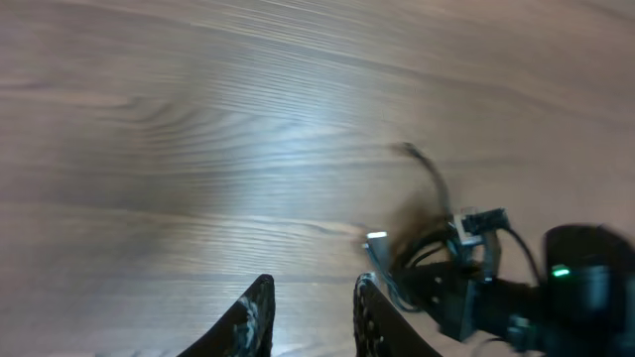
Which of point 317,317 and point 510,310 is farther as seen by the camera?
point 317,317

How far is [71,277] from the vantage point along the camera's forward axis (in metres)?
0.343

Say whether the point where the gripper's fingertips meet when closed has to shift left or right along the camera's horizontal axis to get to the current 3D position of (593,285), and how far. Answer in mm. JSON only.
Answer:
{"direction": "right", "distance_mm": 207}

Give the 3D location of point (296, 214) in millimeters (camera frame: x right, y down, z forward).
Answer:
(-28, 45, 405)

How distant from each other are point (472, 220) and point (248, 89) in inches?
11.45

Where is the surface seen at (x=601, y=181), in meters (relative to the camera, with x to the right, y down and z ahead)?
(0.490, 0.005, 0.552)

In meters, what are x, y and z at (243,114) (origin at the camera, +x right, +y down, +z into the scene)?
(-0.088, -0.076, 0.378)

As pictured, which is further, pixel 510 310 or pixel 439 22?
pixel 439 22

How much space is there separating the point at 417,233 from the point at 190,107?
33.9 centimetres

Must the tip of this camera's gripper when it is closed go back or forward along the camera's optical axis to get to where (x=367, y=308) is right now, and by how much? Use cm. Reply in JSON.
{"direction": "back", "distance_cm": 2.2}

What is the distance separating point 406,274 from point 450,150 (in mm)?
191

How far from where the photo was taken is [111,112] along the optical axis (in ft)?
1.117

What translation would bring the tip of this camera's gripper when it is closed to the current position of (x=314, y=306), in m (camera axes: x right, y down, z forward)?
(-0.005, 0.134, 0.328)

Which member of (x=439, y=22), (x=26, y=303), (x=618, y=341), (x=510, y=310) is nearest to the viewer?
(x=618, y=341)

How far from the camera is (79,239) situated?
0.342 m

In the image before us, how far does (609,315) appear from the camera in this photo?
236 millimetres

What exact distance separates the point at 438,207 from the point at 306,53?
27.9cm

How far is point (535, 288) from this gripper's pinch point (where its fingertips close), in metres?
0.296

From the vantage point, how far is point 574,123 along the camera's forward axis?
0.524 meters

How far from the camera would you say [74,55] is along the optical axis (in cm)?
32.7

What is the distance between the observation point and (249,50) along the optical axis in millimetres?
374

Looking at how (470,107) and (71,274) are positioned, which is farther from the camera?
(470,107)

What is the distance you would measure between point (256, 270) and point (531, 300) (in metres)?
0.291

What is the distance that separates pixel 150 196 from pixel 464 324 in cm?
35.7

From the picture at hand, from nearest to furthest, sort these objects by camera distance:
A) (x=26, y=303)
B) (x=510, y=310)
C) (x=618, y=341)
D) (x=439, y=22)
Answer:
(x=618, y=341)
(x=510, y=310)
(x=26, y=303)
(x=439, y=22)

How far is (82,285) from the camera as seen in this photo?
0.346 m

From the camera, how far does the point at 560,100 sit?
1.679 ft
